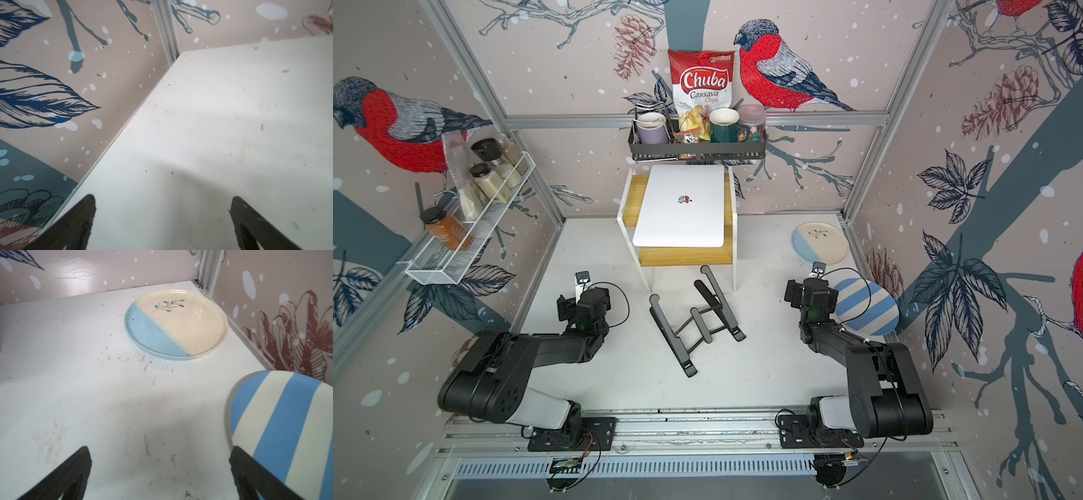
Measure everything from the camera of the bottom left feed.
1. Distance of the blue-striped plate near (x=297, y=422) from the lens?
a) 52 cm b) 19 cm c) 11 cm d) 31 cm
b
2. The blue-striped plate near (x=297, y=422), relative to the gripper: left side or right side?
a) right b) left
a
